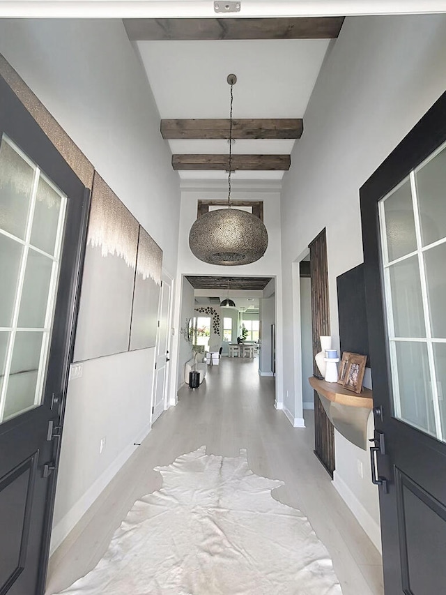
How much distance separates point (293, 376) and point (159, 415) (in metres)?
2.27

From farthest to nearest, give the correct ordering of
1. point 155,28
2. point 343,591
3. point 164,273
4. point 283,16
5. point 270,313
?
point 270,313 → point 164,273 → point 155,28 → point 343,591 → point 283,16

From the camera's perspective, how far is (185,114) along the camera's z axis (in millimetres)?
4000

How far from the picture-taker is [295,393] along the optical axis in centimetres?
407

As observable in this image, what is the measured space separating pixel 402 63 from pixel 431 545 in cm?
248

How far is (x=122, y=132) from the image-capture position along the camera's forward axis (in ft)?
8.61

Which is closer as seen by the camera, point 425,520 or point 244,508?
point 425,520

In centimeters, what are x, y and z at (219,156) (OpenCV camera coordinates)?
(-7, -256, 477)

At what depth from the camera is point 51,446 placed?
1.38 m

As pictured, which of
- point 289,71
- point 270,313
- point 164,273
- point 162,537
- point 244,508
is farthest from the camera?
point 270,313

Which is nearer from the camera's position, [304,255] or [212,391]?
[304,255]

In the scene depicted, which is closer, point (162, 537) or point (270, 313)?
point (162, 537)

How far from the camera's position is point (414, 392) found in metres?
1.21

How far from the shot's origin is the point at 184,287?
6.26 meters

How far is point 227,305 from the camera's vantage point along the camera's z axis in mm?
8664

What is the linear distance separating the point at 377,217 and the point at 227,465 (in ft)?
8.74

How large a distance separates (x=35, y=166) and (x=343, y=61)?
296cm

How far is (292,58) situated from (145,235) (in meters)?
2.70

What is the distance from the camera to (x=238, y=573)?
1.50 meters

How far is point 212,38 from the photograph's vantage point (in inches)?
107

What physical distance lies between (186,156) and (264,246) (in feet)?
9.04

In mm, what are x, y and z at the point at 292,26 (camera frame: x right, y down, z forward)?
(699, -2731, 2646)

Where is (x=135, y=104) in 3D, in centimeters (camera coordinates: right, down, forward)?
(-100, -219, 300)
